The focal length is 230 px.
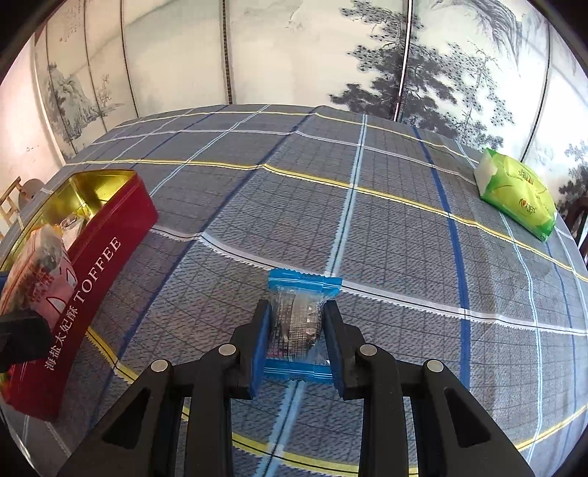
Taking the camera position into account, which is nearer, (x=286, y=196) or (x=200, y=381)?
(x=200, y=381)

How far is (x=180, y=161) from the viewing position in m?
0.256

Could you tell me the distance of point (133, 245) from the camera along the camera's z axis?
157 millimetres

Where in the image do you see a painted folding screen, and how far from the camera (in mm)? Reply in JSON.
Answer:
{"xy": [294, 55], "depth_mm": 430}

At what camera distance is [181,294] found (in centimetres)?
13.5

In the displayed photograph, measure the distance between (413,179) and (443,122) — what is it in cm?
42.4

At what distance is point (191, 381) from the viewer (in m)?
0.065

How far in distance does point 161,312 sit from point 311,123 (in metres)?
0.338

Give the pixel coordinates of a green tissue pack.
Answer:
[515, 191]

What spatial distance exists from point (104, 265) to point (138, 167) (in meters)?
0.205

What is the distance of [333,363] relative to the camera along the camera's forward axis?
0.081 meters

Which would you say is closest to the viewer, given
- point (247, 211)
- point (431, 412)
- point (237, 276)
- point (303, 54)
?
point (431, 412)

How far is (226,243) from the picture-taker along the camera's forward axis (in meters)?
0.163

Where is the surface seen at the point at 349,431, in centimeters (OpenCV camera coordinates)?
(2.8, 9.2, 8.4)

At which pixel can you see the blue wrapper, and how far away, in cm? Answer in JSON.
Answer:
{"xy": [298, 319], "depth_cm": 10.6}

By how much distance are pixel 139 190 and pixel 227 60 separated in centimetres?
61.0

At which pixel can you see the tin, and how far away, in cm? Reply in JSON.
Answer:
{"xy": [110, 235], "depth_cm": 13.0}

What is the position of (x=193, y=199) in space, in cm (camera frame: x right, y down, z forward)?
(-9.7, -4.7, 19.9)

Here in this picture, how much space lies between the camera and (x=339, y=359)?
0.252 ft

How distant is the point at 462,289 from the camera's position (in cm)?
13.5
